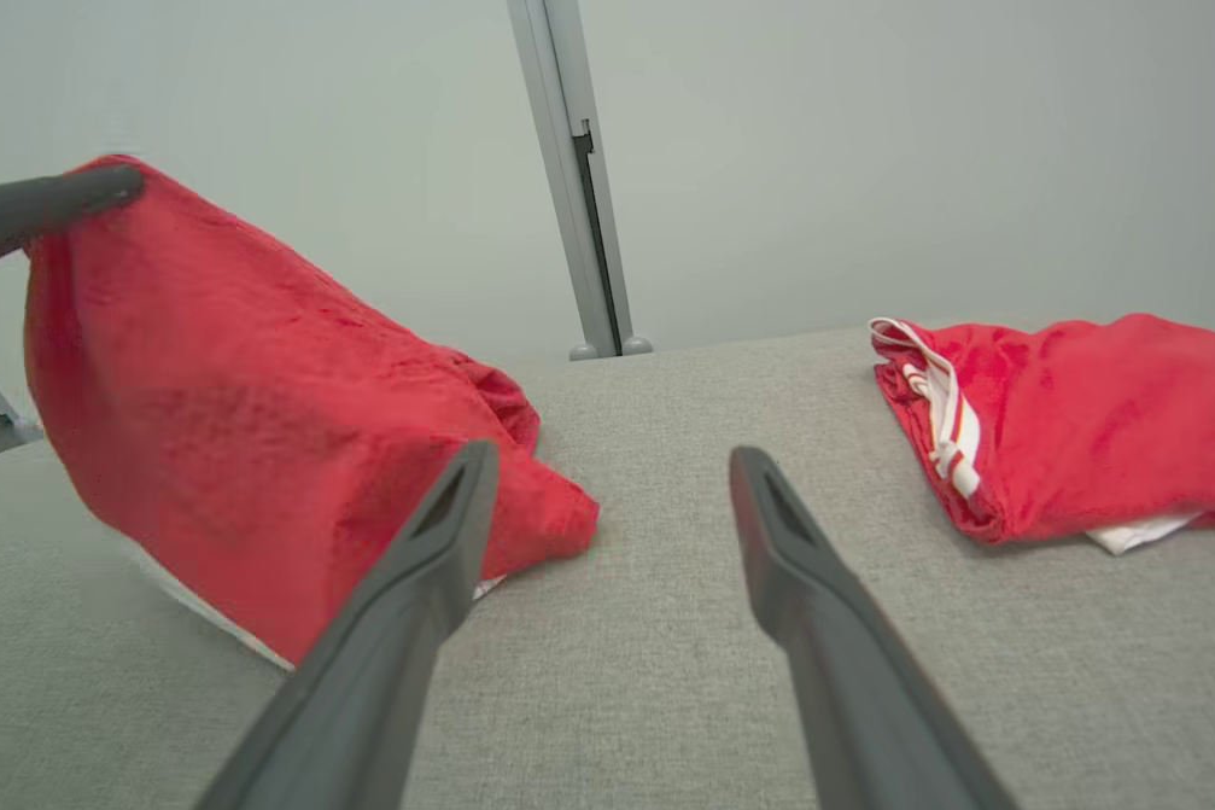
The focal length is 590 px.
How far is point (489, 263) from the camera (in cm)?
72.8
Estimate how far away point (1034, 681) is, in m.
0.200
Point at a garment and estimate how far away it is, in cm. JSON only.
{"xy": [249, 409], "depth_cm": 20.7}
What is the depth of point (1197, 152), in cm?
58.8
